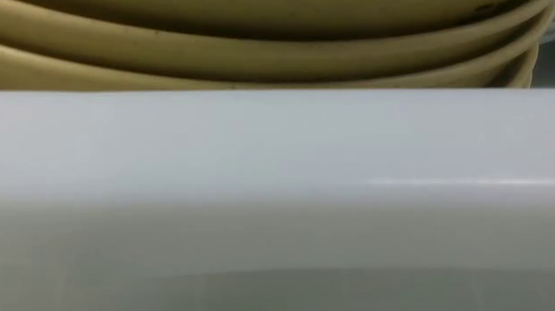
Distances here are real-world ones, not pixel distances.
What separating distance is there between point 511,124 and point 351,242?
0.103ft

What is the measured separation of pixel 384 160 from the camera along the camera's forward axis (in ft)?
0.386

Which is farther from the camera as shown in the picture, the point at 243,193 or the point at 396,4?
the point at 396,4

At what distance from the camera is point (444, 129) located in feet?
0.409

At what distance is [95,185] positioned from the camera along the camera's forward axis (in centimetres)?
10.8

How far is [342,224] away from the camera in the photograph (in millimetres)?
113

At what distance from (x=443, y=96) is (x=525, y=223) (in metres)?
0.026

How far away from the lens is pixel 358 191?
0.368ft

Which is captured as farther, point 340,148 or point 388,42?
point 388,42

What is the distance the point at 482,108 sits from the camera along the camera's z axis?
0.129 meters

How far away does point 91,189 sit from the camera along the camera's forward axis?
0.353ft

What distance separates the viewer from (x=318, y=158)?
116 mm

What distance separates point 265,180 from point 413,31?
73 millimetres

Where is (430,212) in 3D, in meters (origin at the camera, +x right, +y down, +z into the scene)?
(0.021, 0.008, 0.113)

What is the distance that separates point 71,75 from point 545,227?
0.087 meters

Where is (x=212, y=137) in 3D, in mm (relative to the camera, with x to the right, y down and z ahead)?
(-10, -3, 119)

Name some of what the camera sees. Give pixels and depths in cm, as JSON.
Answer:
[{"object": "white box", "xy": [203, 217], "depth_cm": 11.0}]
